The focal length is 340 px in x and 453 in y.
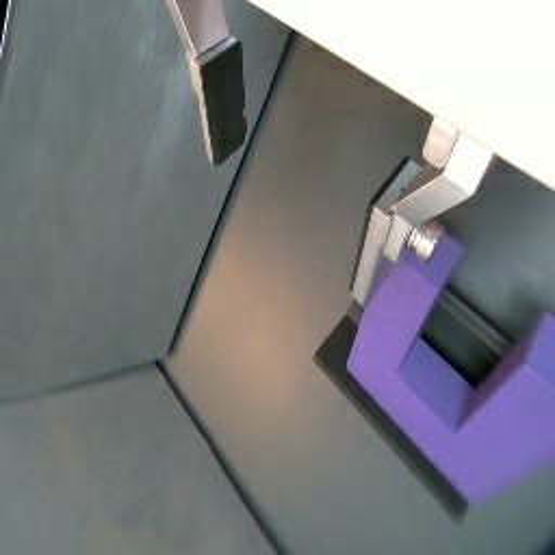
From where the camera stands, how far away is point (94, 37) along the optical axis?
282 millimetres

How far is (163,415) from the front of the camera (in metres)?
0.369

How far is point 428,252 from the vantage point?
121 mm

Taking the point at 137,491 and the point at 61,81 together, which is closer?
the point at 61,81

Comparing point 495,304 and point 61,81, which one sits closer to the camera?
point 495,304

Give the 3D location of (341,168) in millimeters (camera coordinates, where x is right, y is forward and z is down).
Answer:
(58, 281, -68)

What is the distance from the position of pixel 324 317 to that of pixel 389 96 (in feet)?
0.466

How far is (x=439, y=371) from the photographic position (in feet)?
0.697

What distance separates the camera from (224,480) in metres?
0.338

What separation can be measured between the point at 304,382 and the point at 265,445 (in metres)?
0.065

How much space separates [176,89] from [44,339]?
9.66 inches

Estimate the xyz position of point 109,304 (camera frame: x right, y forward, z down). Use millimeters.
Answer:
(-172, 357, 22)

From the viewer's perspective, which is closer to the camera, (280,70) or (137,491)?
(280,70)

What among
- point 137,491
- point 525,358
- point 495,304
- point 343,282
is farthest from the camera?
point 137,491

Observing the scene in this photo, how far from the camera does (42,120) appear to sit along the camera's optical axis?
0.298 m

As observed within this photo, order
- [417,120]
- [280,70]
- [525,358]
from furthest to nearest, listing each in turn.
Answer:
1. [280,70]
2. [417,120]
3. [525,358]

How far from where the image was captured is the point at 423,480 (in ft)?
0.714

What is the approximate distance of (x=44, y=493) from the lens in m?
0.336

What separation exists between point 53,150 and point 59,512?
0.856 ft

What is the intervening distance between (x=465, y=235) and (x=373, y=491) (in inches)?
6.44

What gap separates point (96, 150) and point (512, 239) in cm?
33.9

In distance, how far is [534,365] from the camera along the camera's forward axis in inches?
5.64

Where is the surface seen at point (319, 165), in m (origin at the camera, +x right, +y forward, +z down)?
(0.041, 0.291, -0.072)
